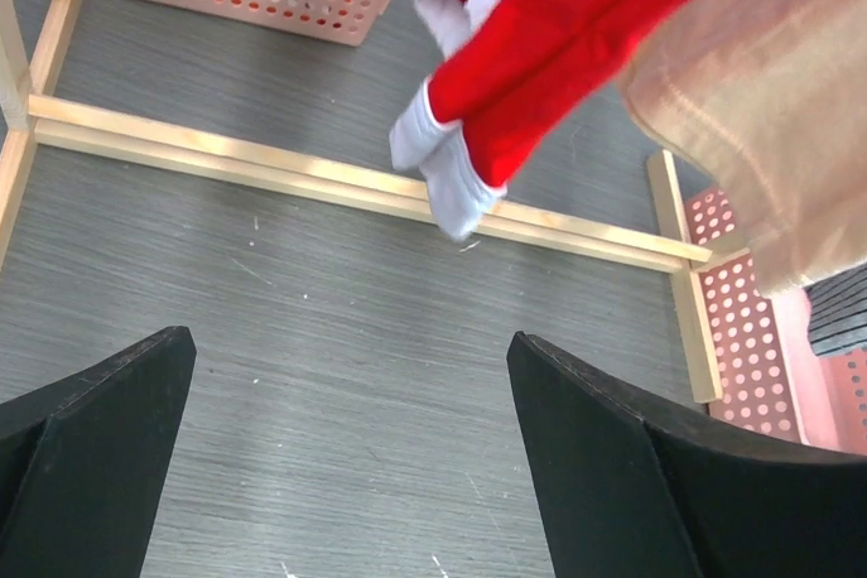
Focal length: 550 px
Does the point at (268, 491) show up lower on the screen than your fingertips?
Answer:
Yes.
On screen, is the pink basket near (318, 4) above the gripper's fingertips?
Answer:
Yes.
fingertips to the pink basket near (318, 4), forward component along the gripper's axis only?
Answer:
39.4 centimetres.
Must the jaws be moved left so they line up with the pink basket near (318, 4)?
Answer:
Yes.
